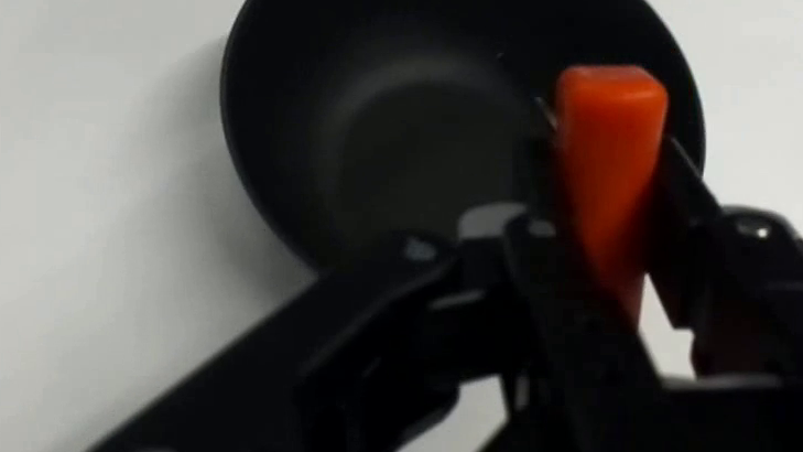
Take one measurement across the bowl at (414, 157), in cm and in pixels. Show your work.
True size: about 18.1 cm
Opposite edges: (224, 130), (650, 8)
Apparent size = sqrt((650 - 224)^2 + (130 - 8)^2) = 443 px
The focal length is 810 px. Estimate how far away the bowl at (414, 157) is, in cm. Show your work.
Depth = focal length * true size / apparent size = 810 * 18.1 / 443 = 33.1 cm
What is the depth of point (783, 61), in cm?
44.6
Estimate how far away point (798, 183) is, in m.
0.40
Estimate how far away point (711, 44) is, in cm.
44.5
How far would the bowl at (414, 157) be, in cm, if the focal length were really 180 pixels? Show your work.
Depth = focal length * true size / apparent size = 180 * 18.1 / 443 = 7.4 cm
